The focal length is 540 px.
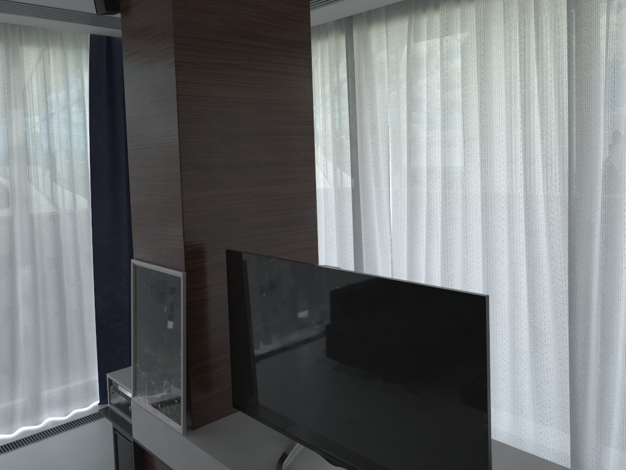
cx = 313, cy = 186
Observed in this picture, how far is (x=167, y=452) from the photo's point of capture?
2427 mm

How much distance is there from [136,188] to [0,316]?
1551mm

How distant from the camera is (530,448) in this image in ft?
9.32

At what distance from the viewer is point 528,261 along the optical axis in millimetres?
2717

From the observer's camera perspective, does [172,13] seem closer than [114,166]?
Yes

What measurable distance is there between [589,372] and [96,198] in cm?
313

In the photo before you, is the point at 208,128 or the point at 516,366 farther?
the point at 516,366

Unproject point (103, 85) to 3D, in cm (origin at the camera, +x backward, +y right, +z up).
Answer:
(-372, -144, 70)

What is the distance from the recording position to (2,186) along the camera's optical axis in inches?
131

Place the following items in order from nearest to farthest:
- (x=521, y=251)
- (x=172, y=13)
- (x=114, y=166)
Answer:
(x=172, y=13) → (x=521, y=251) → (x=114, y=166)

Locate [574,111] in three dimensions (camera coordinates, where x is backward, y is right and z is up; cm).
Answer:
(-252, 122, 35)

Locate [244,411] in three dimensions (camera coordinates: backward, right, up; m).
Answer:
(-2.32, -0.30, -0.96)

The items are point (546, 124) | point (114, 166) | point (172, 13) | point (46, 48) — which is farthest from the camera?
point (114, 166)

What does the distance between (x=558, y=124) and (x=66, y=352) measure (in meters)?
3.30

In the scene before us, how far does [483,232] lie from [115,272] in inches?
98.4

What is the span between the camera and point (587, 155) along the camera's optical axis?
2.50m

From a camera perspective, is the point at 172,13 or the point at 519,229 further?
the point at 519,229

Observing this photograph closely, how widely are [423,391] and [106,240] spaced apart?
280 centimetres

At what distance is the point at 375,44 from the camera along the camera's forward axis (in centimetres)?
339

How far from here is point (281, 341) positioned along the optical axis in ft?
6.91

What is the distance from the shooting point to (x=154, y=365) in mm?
2517

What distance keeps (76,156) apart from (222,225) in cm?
176

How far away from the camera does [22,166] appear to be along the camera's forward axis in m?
3.42
